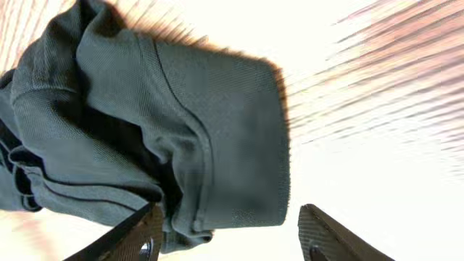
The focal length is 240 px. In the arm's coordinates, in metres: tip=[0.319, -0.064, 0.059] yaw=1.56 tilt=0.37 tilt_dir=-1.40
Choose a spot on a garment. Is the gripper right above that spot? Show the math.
Garment: pixel (142, 119)
Spot straight below the gripper: (266, 141)
Gap right in the picture ≈ -0.074 m
Gap up in the picture ≈ 0.011 m
Picture right, in the arm's axes = (cos(yaw), sin(yaw)) = (cos(1.56), sin(1.56)) = (0.011, 1.000)
Picture up, in the arm's axes = (-sin(yaw), cos(yaw)) = (-1.000, 0.011)
Move = gap right × picture right + gap up × picture up = -0.074 × (0.011, 1.000) + 0.011 × (-1.000, 0.011) = (-0.012, -0.074) m
Target = tip + move = (0.319, -0.064) + (-0.012, -0.074) = (0.307, -0.138) m
Length of the move = √((-0.012)² + (-0.074)²) = 0.075 m
Lined up (within 0.02 m)? 0.075 ≥ 0.02, so no
